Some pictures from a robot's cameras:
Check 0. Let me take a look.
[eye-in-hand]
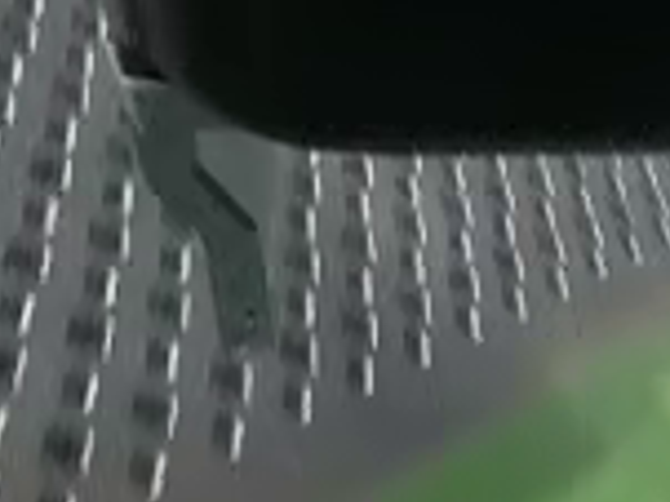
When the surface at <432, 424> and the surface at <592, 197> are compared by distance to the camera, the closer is the surface at <432, 424>.
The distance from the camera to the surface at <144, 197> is 287 mm.
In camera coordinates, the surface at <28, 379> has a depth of 237 mm.
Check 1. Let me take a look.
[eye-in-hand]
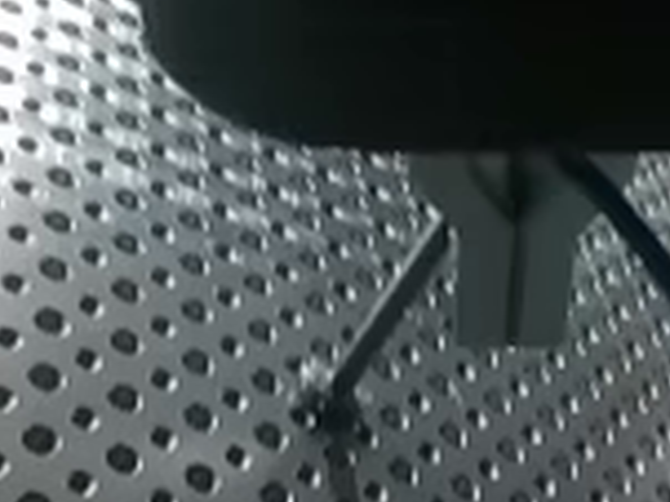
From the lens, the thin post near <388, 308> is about 354 mm away.
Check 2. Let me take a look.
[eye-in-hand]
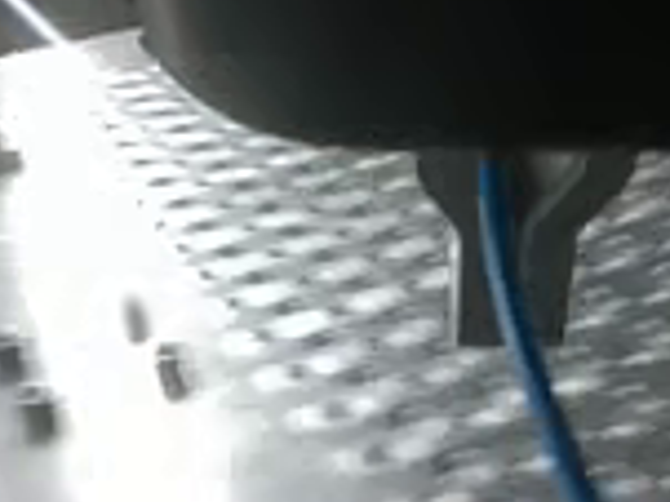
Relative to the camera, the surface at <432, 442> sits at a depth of 272 mm.
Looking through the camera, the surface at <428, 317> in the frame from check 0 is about 302 mm away.
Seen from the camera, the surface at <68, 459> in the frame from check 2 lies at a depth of 283 mm.
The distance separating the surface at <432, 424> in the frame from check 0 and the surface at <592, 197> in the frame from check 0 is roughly 122 mm.
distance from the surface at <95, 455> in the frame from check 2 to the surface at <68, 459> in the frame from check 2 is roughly 6 mm
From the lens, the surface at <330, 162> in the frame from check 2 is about 417 mm away.
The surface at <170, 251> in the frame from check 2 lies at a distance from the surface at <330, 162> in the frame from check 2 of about 68 mm.
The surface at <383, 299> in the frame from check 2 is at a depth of 331 mm.
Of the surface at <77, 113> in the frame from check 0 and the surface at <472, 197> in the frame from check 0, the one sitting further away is the surface at <472, 197> in the frame from check 0.
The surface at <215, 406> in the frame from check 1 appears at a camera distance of 351 mm.
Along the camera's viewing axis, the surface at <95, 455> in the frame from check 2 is 283 mm out.
